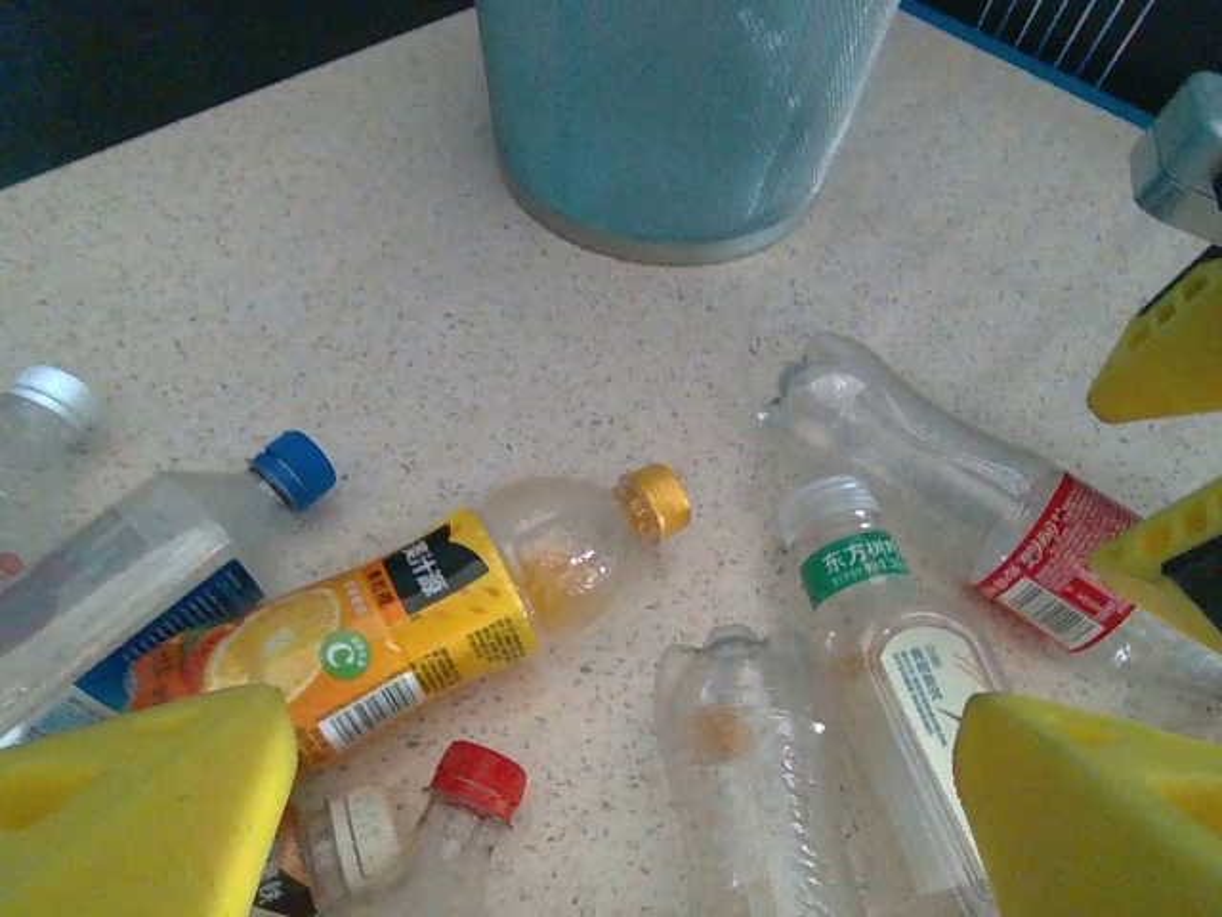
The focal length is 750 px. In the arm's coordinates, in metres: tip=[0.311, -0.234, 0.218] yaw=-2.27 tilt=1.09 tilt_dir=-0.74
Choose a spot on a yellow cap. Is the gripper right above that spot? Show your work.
Yellow cap: at (659, 503)
Going straight down, the gripper lands at: (577, 888)
Error right in the picture ≈ 0.027 m
Error up in the picture ≈ 0.131 m
Picture right, in the arm's axes = (cos(yaw), sin(yaw)) = (cos(-2.27), sin(-2.27)) = (-0.644, -0.765)
Picture up, in the arm's axes = (-sin(yaw), cos(yaw)) = (0.765, -0.644)
Move = error right × picture right + error up × picture up = 0.027 × (-0.644, -0.765) + 0.131 × (0.765, -0.644) = (0.083, -0.105) m
Target = tip + move = (0.311, -0.234) + (0.083, -0.105) = (0.394, -0.339) m
Distance to move = √(0.083² + (-0.105)²) = 0.134 m
Lined up (within 0.02 m)? 0.134 ≥ 0.02, so no
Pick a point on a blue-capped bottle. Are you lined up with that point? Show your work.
Blue-capped bottle: at (174, 575)
Going straight down, the gripper lands at: (577, 888)
Error right in the picture ≈ -0.148 m
Error up in the picture ≈ 0.089 m
Picture right, in the arm's axes = (cos(yaw), sin(yaw)) = (cos(-2.27), sin(-2.27)) = (-0.644, -0.765)
Picture up, in the arm's axes = (-sin(yaw), cos(yaw)) = (0.765, -0.644)
Move = error right × picture right + error up × picture up = -0.148 × (-0.644, -0.765) + 0.089 × (0.765, -0.644) = (0.163, 0.056) m
Target = tip + move = (0.311, -0.234) + (0.163, 0.056) = (0.474, -0.178) m
Distance to move = √(0.163² + 0.056²) = 0.172 m
Lined up (within 0.02 m)? 0.172 ≥ 0.02, so no
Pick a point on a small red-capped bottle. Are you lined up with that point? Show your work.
Small red-capped bottle: at (449, 812)
Going straight down, the gripper lands at: (577, 888)
Error right in the picture ≈ -0.043 m
Error up in the picture ≈ 0.016 m
Picture right, in the arm's axes = (cos(yaw), sin(yaw)) = (cos(-2.27), sin(-2.27)) = (-0.644, -0.765)
Picture up, in the arm's axes = (-sin(yaw), cos(yaw)) = (0.765, -0.644)
Move = error right × picture right + error up × picture up = -0.043 × (-0.644, -0.765) + 0.016 × (0.765, -0.644) = (0.040, 0.023) m
Target = tip + move = (0.311, -0.234) + (0.040, 0.023) = (0.351, -0.211) m
Distance to move = √(0.040² + 0.023²) = 0.046 m
Lined up (within 0.02 m)? 0.046 ≥ 0.02, so no
